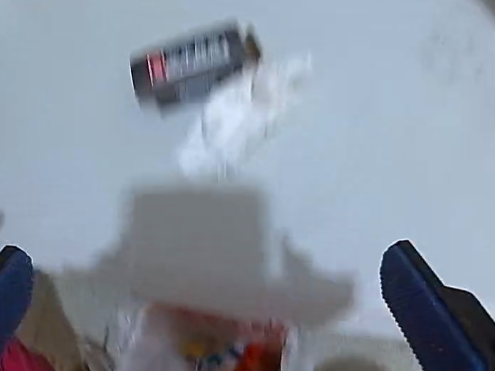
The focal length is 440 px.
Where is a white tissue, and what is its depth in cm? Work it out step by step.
Position in the image: (244, 112)
Edges: (195, 177), (281, 62)
Size in the image = sqrt((281 - 195)^2 + (177 - 62)^2) = 144 px
Real size: about 10.6 cm
Depth = focal length * real size / size in the image = 440 * 10.6 / 144 = 32.4 cm
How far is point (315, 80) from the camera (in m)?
0.357
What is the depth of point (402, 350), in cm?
64.3
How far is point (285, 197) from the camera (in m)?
0.305
